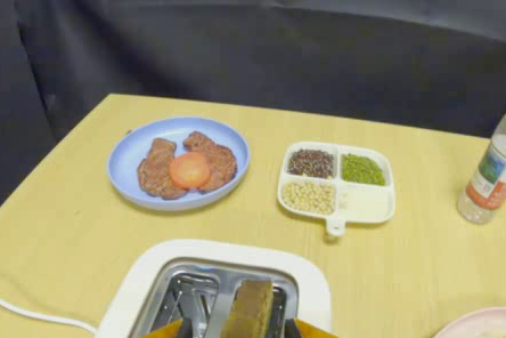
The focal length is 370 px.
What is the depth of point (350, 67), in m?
0.71
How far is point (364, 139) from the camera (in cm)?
60.5
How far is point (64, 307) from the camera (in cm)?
32.2
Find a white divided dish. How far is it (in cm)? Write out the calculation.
Position in the image: (361, 199)
Opposite edges: (278, 182), (394, 199)
Size in pixels = √((394 − 278)² + (199 − 182)²) = 117 px
Actual size ≈ 16.1 cm
Depth = focal length × actual size ÷ size in pixels = 370 × 16.1 ÷ 117 = 50.9 cm
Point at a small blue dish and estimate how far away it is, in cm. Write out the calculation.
Position in the image: (173, 128)
Opposite edges: (107, 163), (249, 163)
Size in pixels = 249 − 107 = 142 px
Actual size ≈ 20.5 cm
Depth = focal length × actual size ÷ size in pixels = 370 × 20.5 ÷ 142 = 53.4 cm
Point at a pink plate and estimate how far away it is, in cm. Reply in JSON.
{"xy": [467, 328], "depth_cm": 29.8}
